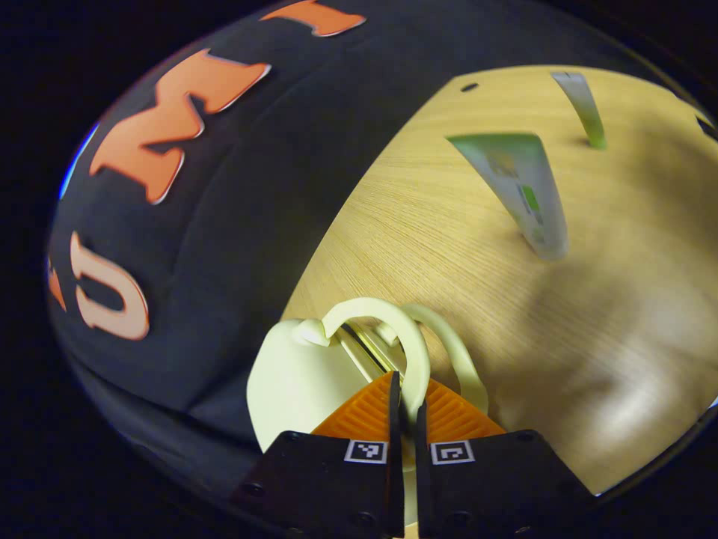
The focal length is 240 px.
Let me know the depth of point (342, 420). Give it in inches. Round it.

About 3 in.

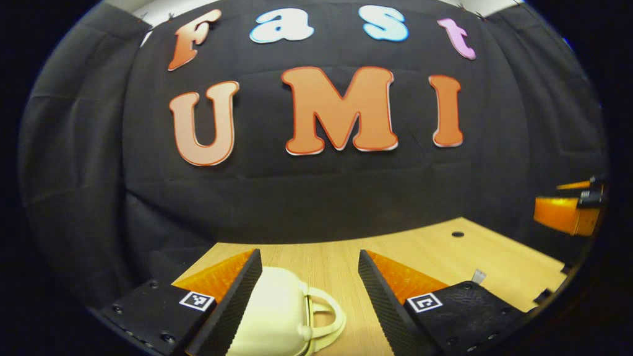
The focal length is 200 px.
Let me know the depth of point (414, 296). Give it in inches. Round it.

About 3 in.

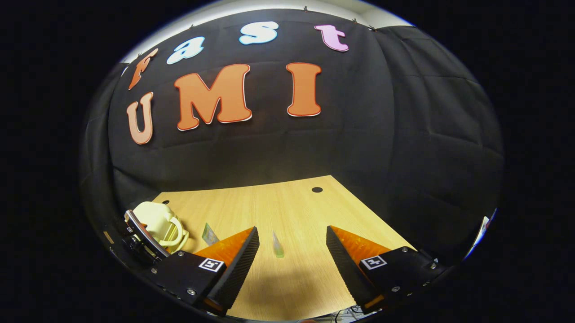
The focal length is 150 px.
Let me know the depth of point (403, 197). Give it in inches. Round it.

About 19 in.

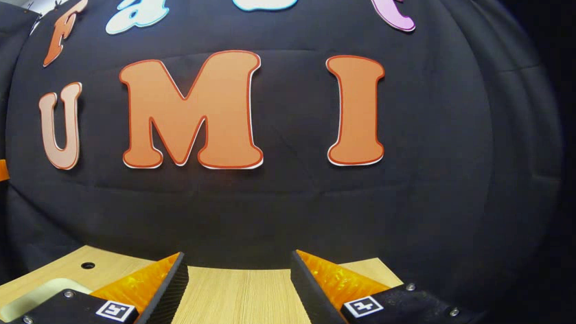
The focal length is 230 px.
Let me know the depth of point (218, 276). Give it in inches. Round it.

About 20 in.

